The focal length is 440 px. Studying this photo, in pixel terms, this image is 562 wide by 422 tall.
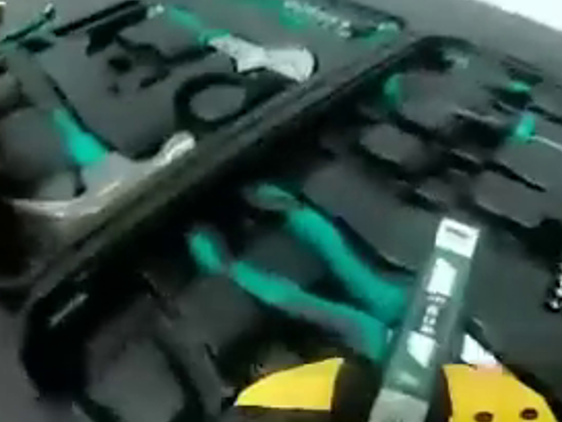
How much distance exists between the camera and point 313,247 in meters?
0.191

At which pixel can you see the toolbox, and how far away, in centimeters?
(362, 197), 20.8 centimeters

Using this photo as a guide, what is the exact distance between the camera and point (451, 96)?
10.48 inches

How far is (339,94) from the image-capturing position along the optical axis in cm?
26.5

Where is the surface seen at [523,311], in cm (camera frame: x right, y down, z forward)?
(9.7, 4.4, 15.7)

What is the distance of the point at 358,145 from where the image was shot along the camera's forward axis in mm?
237

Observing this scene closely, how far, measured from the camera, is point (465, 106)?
0.257 m

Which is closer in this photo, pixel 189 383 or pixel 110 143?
pixel 189 383

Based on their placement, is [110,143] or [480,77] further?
[480,77]

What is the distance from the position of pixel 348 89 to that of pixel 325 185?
0.086 m

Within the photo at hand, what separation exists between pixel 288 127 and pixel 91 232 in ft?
0.399

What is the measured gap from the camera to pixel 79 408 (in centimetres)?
14.2

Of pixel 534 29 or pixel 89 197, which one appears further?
pixel 534 29

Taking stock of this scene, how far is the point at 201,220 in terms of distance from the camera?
20.4 cm

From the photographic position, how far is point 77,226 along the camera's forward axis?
0.196 m

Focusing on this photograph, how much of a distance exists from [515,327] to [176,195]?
0.532ft

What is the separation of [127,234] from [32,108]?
0.522 feet

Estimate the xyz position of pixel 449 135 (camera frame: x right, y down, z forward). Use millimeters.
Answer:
(98, -44, 239)
